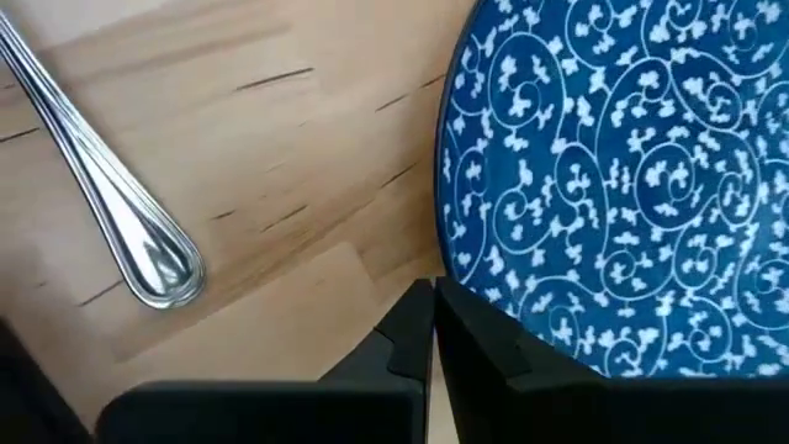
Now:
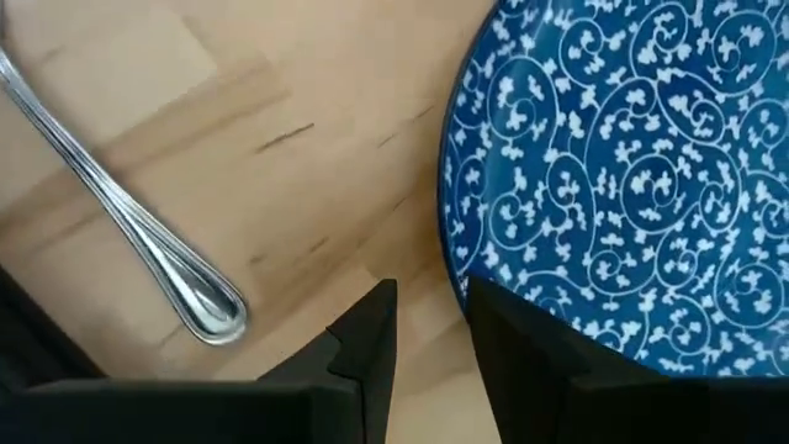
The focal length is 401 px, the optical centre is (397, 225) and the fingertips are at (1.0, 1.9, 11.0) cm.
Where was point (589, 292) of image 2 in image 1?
[603, 298]
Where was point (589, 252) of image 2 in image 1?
[603, 253]
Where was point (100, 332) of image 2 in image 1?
[13, 275]
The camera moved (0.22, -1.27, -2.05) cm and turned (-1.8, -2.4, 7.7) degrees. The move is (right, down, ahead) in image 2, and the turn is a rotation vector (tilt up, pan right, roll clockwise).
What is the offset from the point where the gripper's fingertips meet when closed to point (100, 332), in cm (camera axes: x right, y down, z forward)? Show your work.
In image 1: (13, 275)
Lens distortion: small
With the camera's turn undone = (13, 275) rotated by (1.8, 2.4, -7.7) degrees = (55, 308)
Disparity in x = 55 - 100 = -45 px
Pixels from centre = 55 - 397 = -342 px
Depth = (focal length · move right - pixels from centre · move ahead) / disparity = (401 · 0.22 - (-342) · (-2.05)) / (-45) = (88.22 - 701.1) / (-45) = -612.88 / (-45) = 13.6 cm
Right of the camera = (x - centre x) · depth / focal length = (100 - 397) · 13.6 / 401 = -10.1 cm
Down from the camera = (y - centre y) · depth / focal length = (332 - 225) · 13.6 / 401 = 3.6 cm
From the fingertips = (right, down, depth) - fingertips = (-10.1, 3.6, 13.6) - (1.0, 1.9, 11.0) = (-11.1, 1.7, 2.6) cm
If I closed now, would that point be between the fingertips? no
